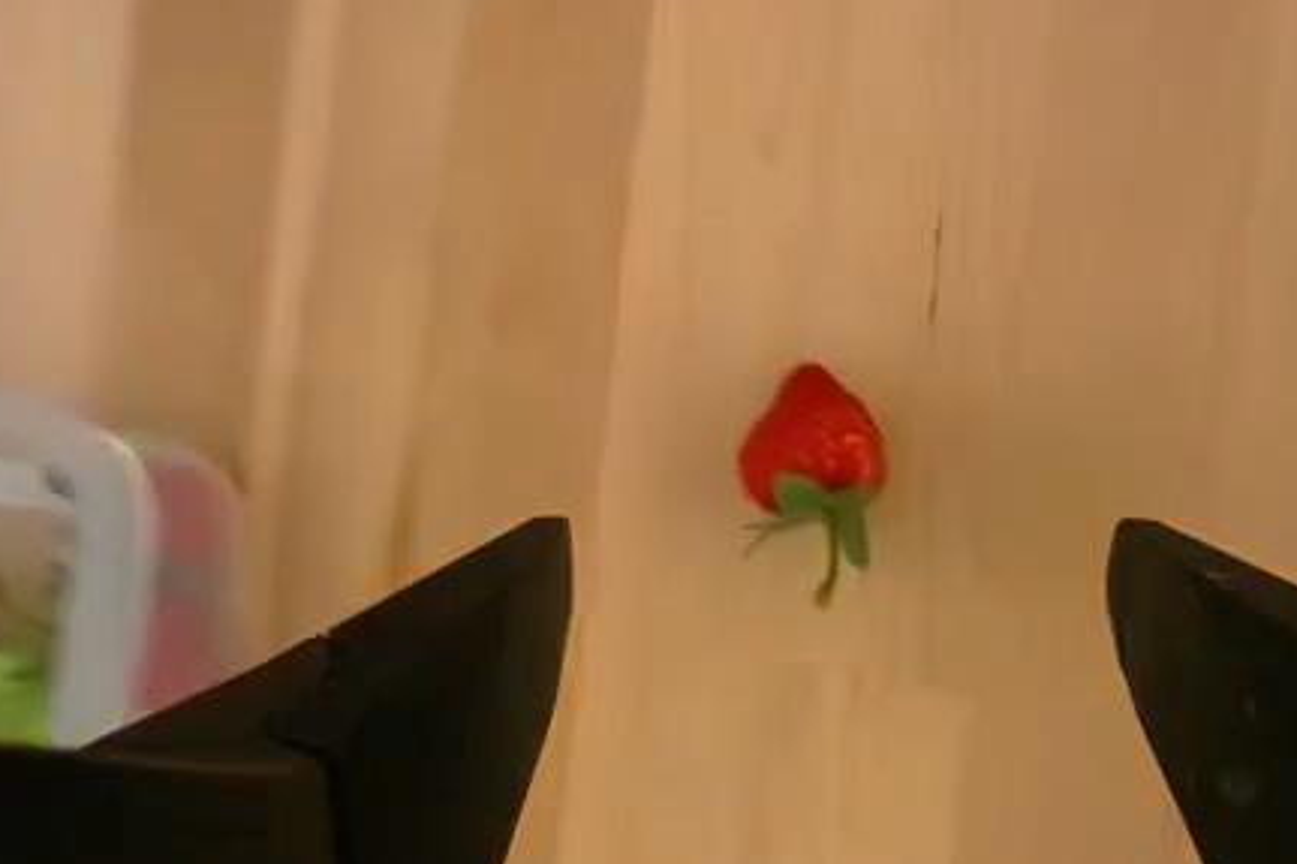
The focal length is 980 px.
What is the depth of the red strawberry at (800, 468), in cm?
22.2
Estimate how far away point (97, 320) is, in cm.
25.3
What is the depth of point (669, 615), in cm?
23.1
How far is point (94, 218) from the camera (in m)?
0.252
